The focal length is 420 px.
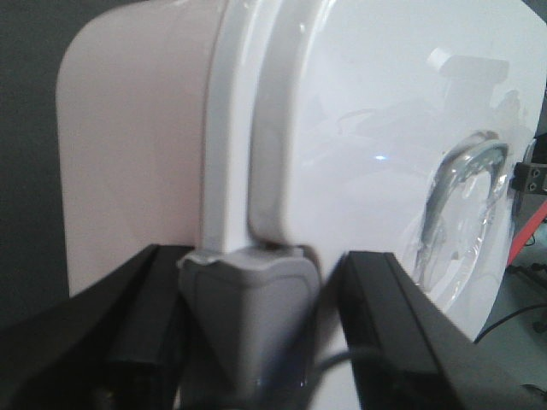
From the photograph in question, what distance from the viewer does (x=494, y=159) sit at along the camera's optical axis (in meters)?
0.195

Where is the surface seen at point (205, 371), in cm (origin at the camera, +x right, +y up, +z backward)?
(-1.3, -4.2, -9.6)

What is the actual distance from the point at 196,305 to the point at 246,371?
0.058 feet

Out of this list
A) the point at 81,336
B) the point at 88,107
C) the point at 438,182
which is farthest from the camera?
the point at 438,182

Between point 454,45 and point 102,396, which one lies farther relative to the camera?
point 454,45

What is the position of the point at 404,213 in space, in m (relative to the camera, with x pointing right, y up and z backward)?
(0.048, -0.009, -0.145)

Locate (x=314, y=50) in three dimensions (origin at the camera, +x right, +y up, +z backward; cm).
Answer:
(1.0, 2.8, -8.8)

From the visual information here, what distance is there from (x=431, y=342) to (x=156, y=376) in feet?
0.155

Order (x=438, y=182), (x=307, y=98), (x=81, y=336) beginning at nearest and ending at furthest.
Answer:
1. (x=81, y=336)
2. (x=307, y=98)
3. (x=438, y=182)

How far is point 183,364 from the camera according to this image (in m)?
0.094

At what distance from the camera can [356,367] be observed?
85 millimetres

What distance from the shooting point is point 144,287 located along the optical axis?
0.091 metres

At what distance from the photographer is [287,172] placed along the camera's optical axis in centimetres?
9.1

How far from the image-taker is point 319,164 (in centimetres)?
9.8

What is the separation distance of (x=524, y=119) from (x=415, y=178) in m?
0.117

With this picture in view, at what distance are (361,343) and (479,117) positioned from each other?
127 millimetres

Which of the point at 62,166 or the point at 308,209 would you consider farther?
the point at 62,166

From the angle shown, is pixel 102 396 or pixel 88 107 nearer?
pixel 102 396

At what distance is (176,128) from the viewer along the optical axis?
3.83 inches

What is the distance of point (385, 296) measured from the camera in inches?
3.46

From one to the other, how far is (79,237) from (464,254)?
0.176m

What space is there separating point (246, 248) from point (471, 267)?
0.179 metres

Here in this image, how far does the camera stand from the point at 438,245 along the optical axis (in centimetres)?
17.9
